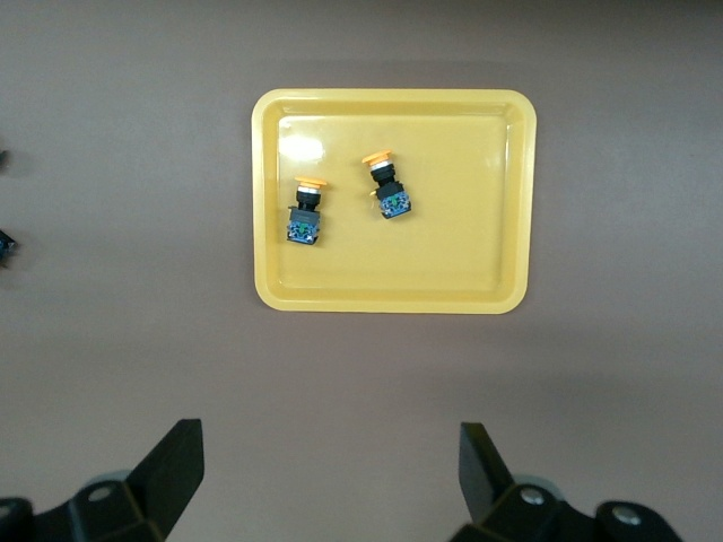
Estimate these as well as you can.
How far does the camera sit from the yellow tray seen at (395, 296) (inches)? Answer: 22.1
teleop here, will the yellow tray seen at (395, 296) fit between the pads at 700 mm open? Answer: yes
